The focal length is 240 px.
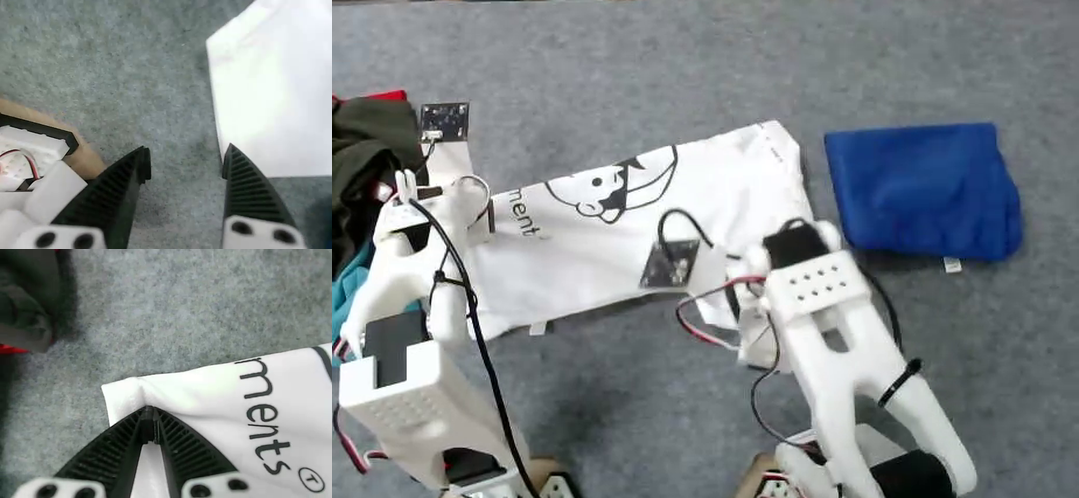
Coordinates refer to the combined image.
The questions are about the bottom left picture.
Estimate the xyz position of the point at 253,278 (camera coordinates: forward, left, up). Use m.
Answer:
(0.118, -0.046, 0.046)

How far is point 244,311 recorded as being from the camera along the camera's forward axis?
0.12 m

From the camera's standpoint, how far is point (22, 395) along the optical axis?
0.428 feet

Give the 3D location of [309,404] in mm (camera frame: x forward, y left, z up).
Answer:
(108, -68, -15)

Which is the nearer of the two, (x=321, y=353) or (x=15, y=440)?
(x=321, y=353)

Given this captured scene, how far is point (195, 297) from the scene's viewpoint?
0.12 metres

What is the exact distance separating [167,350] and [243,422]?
0.05 m

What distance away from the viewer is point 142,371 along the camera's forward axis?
0.405 ft

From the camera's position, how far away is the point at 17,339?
96mm

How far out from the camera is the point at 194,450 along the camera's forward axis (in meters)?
0.09

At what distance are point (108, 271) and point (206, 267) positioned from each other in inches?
2.02

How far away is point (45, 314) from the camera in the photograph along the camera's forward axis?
0.10 m

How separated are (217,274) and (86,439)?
110 mm

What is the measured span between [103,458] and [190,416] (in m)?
0.05

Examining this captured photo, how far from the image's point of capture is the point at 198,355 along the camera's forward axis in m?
0.12
